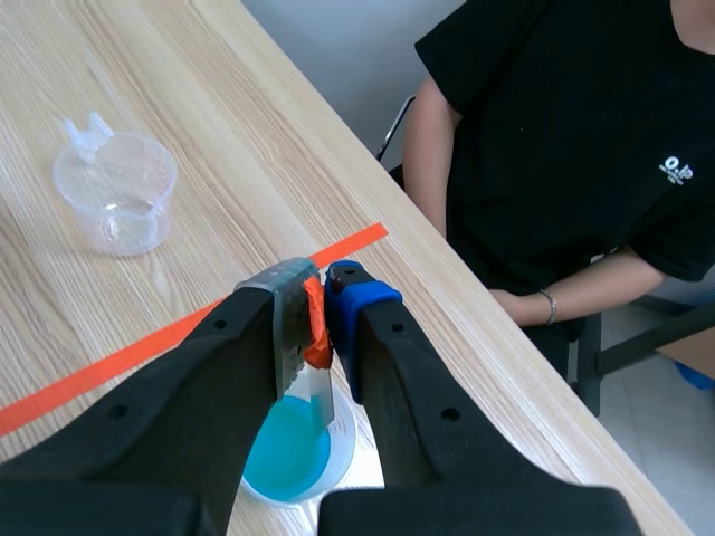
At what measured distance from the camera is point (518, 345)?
1.676ft

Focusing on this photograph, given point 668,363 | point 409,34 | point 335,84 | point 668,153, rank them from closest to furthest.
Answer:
point 668,153
point 409,34
point 335,84
point 668,363

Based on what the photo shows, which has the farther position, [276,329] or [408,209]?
[408,209]

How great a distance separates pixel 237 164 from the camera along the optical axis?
0.52m

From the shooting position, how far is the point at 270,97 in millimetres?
585

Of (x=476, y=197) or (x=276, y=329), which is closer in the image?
(x=276, y=329)

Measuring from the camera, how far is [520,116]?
0.61 metres

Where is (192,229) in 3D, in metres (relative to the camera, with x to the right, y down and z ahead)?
(-0.180, -0.038, 0.457)

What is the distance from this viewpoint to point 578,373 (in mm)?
1328

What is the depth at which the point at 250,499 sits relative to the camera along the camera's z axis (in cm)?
35.4

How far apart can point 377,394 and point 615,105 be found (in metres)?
0.59

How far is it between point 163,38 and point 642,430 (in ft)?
5.43

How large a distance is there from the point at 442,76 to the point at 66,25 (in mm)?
509

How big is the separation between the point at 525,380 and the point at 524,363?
0.065 ft

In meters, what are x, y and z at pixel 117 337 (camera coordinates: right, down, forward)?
(-0.218, 0.064, 0.383)

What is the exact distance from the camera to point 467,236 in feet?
2.35

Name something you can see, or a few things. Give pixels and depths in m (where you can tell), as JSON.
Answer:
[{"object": "blue liquid", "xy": [287, 450], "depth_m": 0.369}, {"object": "sheet", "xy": [320, 395]}]

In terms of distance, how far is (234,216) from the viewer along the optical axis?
480mm
